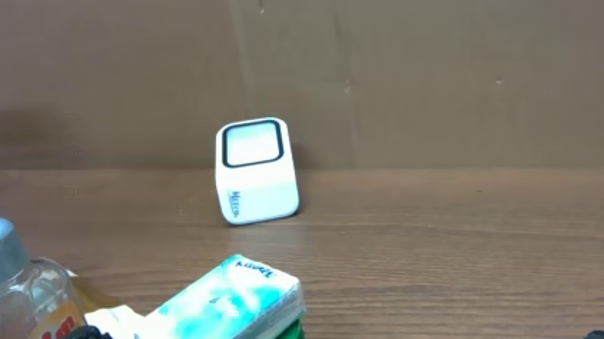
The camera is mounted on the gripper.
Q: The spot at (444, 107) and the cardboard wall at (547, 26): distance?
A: approx 15 cm
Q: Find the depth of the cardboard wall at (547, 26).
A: It's about 50 cm away.
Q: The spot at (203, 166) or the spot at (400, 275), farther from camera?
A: That's the spot at (203, 166).
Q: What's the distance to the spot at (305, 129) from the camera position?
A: Somewhere near 66 cm.
